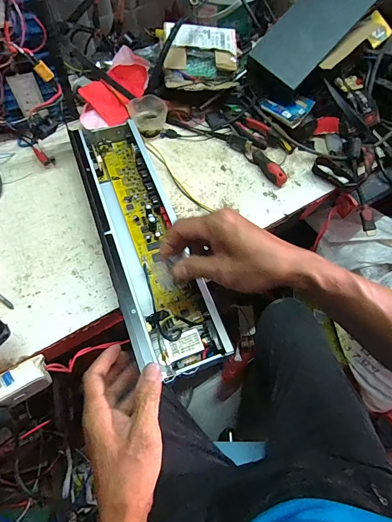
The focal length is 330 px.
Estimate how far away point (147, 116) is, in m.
0.574
